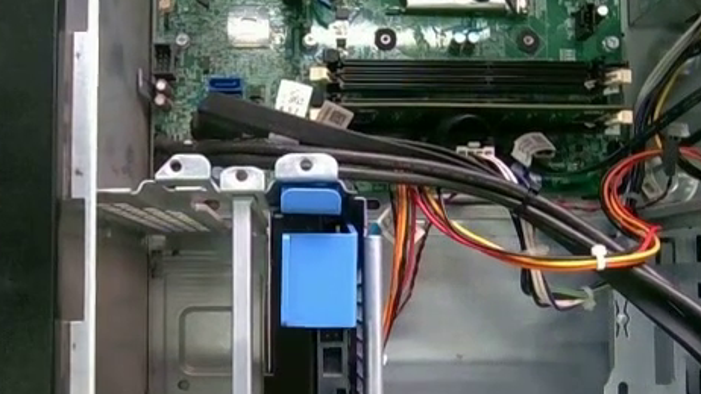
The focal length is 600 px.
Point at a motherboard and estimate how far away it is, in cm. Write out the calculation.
Location: (454, 17)
Edges: (155, 31), (621, 31)
Size in pixels = 621 − 155 = 466 px
Physical size ≈ 24.3 cm
Distance from the camera = focal length × physical size ÷ size in pixels = 600 × 24.3 ÷ 466 = 31.3 cm
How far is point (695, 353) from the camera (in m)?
0.208
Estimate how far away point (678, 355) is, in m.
0.261
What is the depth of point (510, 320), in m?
0.323
